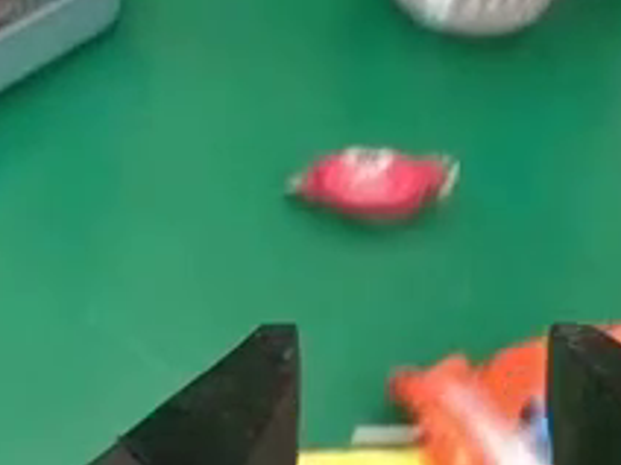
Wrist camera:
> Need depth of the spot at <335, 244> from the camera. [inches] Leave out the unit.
14.9
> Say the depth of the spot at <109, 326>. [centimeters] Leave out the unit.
34.1
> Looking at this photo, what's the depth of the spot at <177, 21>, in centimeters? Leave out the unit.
47.7
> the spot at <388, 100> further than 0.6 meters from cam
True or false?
false
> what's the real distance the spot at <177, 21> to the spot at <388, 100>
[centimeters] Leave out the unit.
11.8
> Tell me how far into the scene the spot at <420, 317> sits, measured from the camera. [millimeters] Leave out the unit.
357
